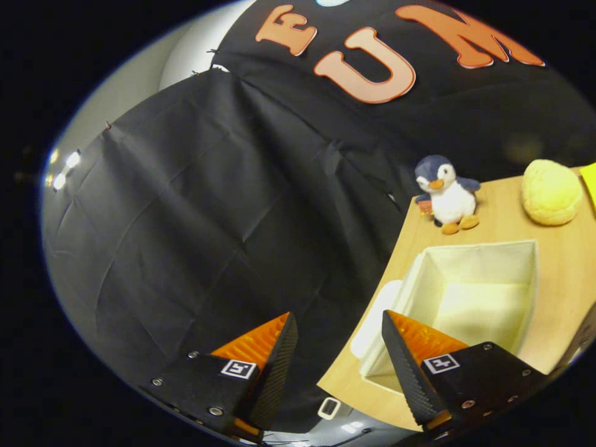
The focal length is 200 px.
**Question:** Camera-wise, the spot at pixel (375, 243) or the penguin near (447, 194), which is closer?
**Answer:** The penguin near (447, 194).

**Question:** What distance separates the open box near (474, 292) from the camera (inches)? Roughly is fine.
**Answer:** 10 inches.

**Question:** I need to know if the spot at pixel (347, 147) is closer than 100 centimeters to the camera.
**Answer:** Yep.

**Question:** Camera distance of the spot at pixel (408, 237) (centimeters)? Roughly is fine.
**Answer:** 55 centimeters.

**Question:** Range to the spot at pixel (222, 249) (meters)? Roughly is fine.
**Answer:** 0.66 meters.

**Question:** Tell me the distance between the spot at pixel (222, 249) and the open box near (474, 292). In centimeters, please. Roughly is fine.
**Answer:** 72 centimeters.

